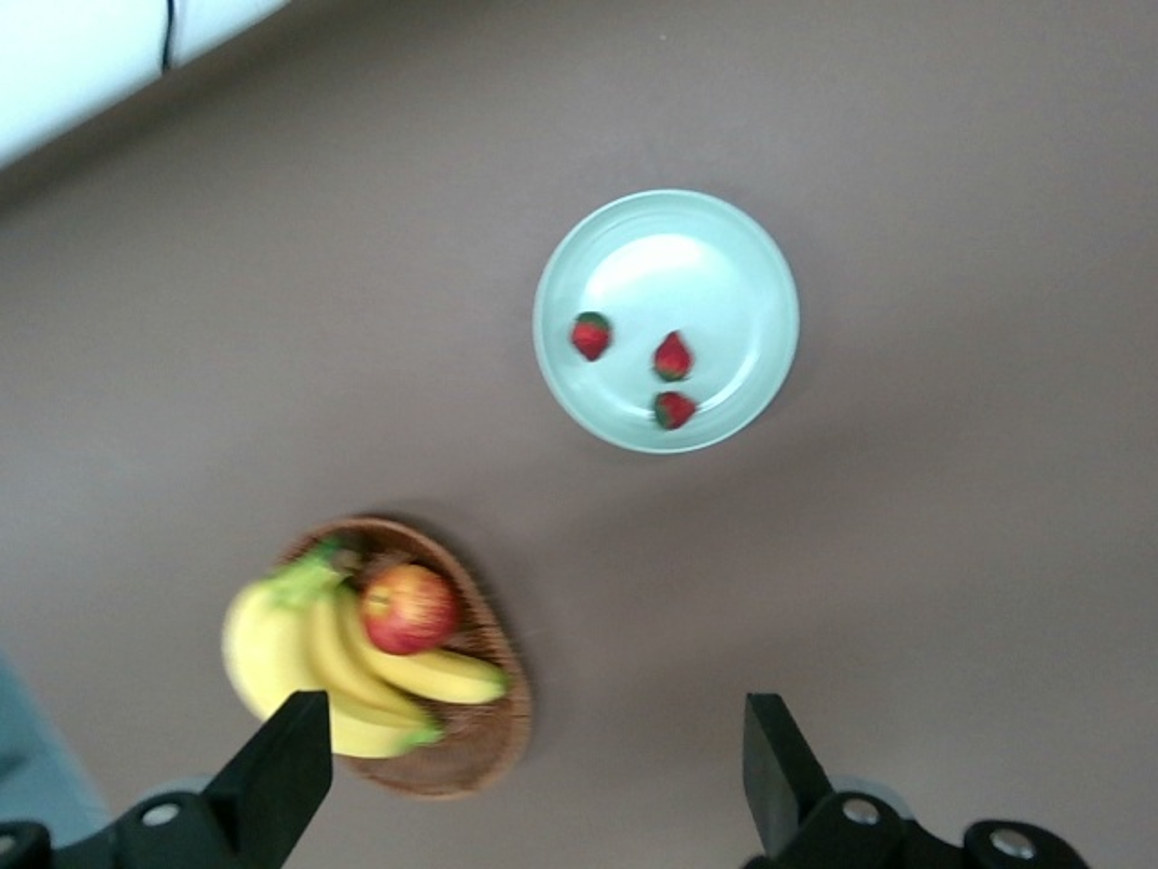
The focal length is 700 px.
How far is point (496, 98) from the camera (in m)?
0.535
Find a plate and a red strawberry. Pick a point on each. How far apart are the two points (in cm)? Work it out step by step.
Plate: pixel (664, 261), depth ≈ 54.1 cm
Red strawberry: pixel (592, 330), depth ≈ 53.4 cm
Gap in the image plane ≈ 7.8 cm
Depth gap = 54.1 - 53.4 = 0.7 cm
Distance = √(gap in the image plane² + depth gap²) = √(7.8² + 0.7²) = 7.8 cm
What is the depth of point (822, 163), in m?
0.516
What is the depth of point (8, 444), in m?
0.653
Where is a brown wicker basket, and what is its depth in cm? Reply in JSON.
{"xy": [489, 734], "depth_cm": 63.5}
